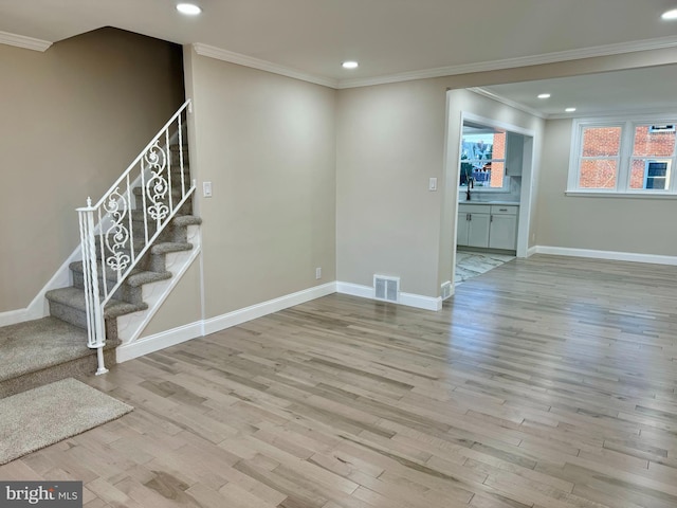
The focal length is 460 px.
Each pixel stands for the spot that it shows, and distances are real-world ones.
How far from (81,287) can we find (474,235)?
21.4 feet

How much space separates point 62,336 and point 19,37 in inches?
86.9

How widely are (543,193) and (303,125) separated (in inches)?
208

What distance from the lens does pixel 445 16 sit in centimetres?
291

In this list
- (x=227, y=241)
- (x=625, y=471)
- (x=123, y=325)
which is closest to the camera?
(x=625, y=471)

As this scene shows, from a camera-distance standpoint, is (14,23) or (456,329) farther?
(456,329)

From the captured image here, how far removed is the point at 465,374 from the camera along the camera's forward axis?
3.27m

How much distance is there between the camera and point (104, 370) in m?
3.23

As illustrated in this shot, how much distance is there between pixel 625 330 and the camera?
4211 mm

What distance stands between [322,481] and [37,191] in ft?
10.4

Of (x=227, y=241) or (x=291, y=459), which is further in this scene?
(x=227, y=241)

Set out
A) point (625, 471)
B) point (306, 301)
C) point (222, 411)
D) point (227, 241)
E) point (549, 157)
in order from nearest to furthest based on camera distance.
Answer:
point (625, 471) → point (222, 411) → point (227, 241) → point (306, 301) → point (549, 157)

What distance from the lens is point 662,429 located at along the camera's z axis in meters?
2.57

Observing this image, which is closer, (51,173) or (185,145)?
(51,173)

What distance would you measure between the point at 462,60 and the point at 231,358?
10.5 feet

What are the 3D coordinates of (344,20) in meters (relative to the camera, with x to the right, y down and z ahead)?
(0.04, -1.53, 3.01)

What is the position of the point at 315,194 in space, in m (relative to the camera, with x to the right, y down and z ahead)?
(-0.25, -0.66, 5.07)

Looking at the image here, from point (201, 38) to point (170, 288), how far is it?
6.39 ft

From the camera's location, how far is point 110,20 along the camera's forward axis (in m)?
3.01

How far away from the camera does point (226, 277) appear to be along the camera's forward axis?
4.15 m

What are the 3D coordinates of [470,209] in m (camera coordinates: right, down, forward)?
(2.40, -0.82, 8.37)

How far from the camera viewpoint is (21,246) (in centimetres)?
361

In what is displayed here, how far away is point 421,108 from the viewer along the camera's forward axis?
462 centimetres
